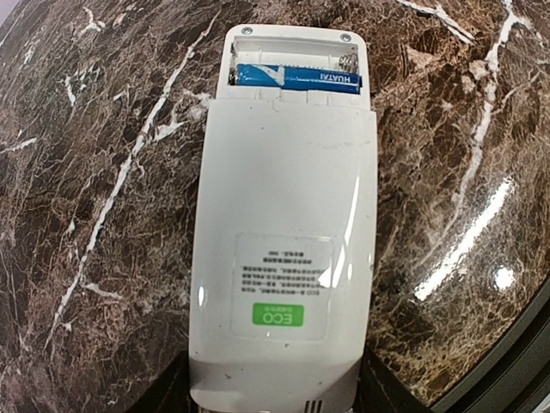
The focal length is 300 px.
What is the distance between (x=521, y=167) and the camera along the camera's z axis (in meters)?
0.107

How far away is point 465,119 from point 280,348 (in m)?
0.131

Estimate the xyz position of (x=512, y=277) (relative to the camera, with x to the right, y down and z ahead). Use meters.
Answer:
(0.116, 0.033, 0.103)

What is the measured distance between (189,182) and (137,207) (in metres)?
0.036

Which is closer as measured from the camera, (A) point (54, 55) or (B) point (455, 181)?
(B) point (455, 181)

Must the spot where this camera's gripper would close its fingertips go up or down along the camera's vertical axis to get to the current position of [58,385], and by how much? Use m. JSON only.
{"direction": "down", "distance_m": 0.088}

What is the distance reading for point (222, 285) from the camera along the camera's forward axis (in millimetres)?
82

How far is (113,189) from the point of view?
0.536 feet

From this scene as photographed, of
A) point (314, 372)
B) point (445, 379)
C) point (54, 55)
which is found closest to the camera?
point (314, 372)

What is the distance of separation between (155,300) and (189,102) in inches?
4.39

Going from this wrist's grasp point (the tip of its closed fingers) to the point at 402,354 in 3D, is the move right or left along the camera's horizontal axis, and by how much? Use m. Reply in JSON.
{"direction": "right", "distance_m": 0.059}

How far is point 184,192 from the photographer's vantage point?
15.0cm

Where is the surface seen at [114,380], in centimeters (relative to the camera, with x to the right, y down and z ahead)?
(-9.9, 11.2, 15.0)

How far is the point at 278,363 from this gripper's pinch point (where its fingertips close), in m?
0.016

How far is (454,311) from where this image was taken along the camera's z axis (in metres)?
0.110

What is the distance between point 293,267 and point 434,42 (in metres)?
0.141

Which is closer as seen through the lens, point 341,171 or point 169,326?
point 341,171

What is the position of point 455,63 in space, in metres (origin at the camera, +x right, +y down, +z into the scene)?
(0.099, -0.076, 0.121)

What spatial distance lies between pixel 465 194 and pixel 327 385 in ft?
0.331

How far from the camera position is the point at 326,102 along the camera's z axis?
8.8 cm

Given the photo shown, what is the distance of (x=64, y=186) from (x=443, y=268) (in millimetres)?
238

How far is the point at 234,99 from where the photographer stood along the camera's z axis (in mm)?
89

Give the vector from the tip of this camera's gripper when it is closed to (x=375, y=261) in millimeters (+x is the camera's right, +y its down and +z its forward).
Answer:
(45, -31, 30)

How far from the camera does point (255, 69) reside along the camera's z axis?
0.300 feet

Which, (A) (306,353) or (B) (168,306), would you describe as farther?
(B) (168,306)

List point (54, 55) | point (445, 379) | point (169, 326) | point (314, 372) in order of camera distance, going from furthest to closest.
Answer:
point (54, 55) > point (169, 326) > point (445, 379) > point (314, 372)

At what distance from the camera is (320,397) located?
0.255 feet
